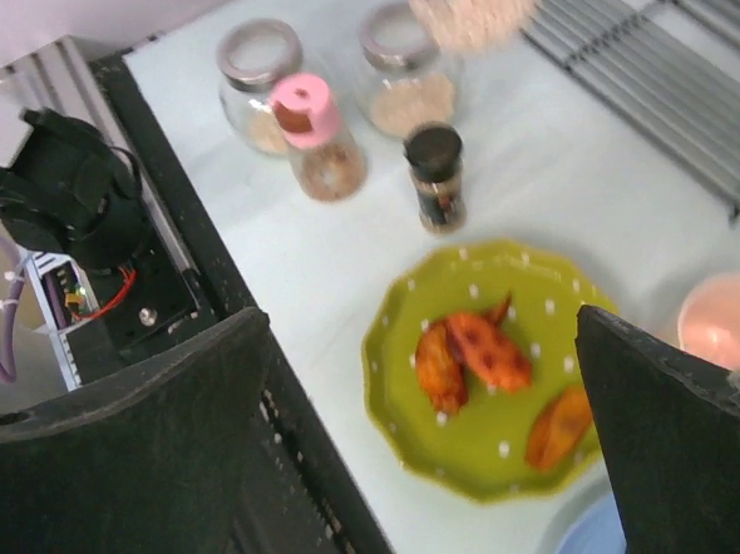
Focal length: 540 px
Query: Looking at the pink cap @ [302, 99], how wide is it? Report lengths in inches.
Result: roughly 1.8in
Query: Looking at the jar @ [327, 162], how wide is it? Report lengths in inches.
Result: roughly 1.8in
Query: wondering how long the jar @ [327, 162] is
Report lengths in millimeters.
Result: I'd guess 114mm.
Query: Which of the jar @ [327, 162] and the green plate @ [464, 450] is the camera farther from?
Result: It's the jar.
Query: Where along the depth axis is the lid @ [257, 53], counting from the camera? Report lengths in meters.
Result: Around 0.439m.
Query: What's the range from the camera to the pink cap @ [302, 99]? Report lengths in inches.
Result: 16.0in.
